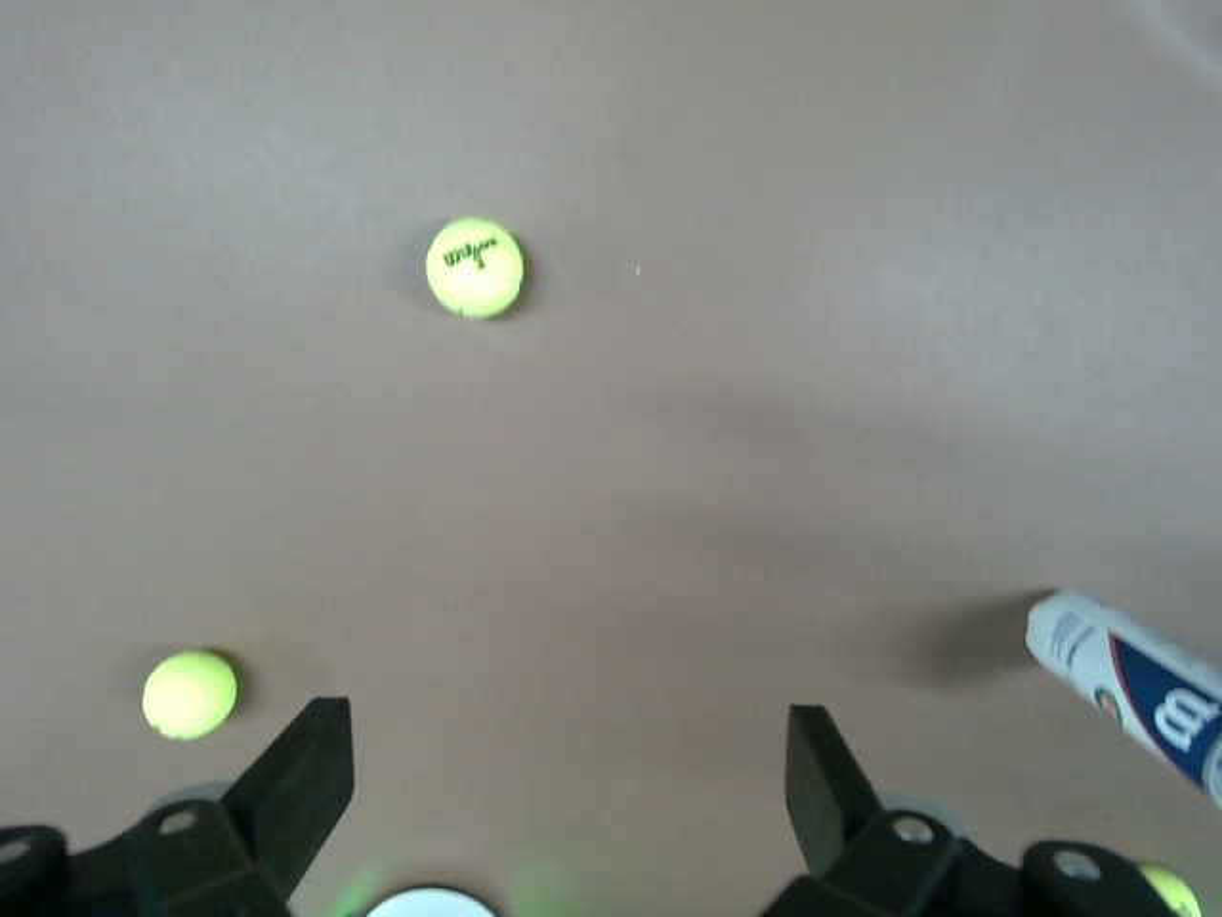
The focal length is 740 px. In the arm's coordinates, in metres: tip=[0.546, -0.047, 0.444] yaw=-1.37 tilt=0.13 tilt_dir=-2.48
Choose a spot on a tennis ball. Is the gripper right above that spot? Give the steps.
Tennis ball: at (472, 262)
Spot straight below the gripper: (572, 433)
Gap right in the image ≈ -0.065 m
Gap up in the image ≈ 0.132 m
Image right, in the arm's axes = (cos(yaw), sin(yaw)) = (cos(-1.37), sin(-1.37)) = (0.199, -0.980)
Image up, in the arm's axes = (-sin(yaw), cos(yaw)) = (0.980, 0.199)
Move = gap right × image right + gap up × image up = -0.065 × (0.199, -0.980) + 0.132 × (0.980, 0.199) = (0.116, 0.090) m
Goal = tip + move = (0.546, -0.047) + (0.116, 0.090) = (0.662, 0.043) m
Length of the move = √(0.116² + 0.090²) = 0.147 m
Lined up (within 0.02 m)? 0.147 ≥ 0.02, so no
